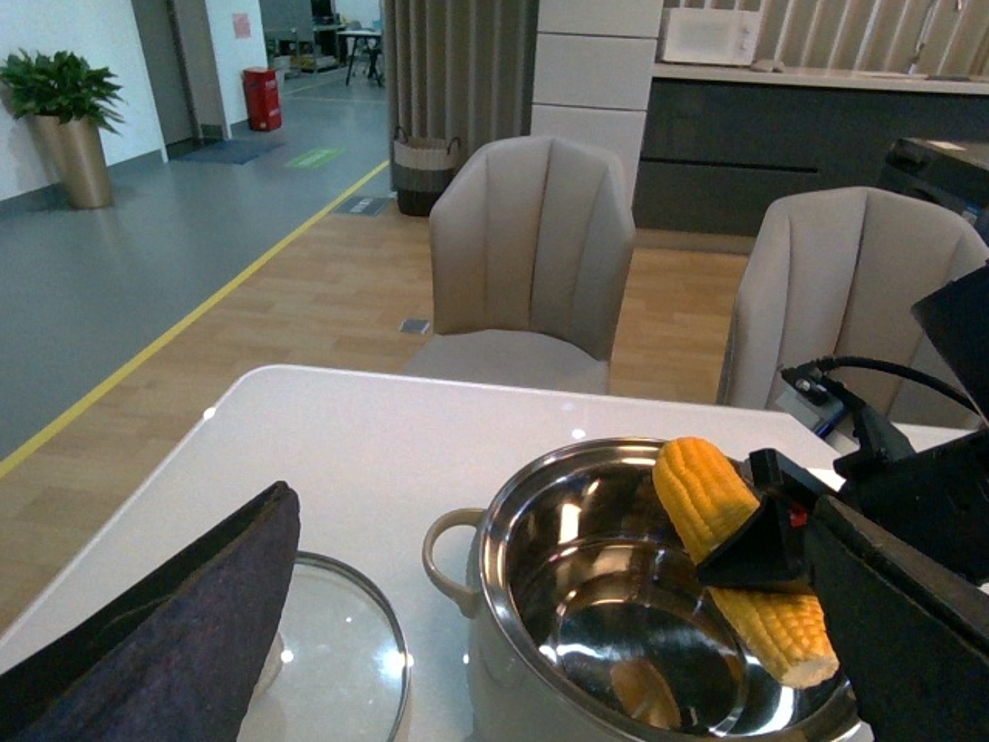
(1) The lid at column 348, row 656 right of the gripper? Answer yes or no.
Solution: no
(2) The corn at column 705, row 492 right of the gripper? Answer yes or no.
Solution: yes
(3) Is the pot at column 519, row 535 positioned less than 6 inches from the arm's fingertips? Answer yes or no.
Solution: no
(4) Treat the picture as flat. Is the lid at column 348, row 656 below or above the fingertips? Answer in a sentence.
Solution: The lid at column 348, row 656 appears below the fingertips in the picture.
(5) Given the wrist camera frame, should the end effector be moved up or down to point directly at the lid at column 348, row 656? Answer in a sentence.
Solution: Shift down.
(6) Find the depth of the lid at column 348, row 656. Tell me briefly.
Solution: 18.6 inches.
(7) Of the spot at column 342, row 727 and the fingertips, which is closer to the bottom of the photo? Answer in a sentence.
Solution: The spot at column 342, row 727 is nearer the bottom of the photo than the fingertips.
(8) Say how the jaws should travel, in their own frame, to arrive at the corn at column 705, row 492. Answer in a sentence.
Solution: It's 4.1 inches right, 5.7 inches down and 6.9 inches forward.
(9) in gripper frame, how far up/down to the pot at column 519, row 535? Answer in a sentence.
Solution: The gripper's vertical error to the pot at column 519, row 535, expressed in its own frame, is 9.1 inches down.
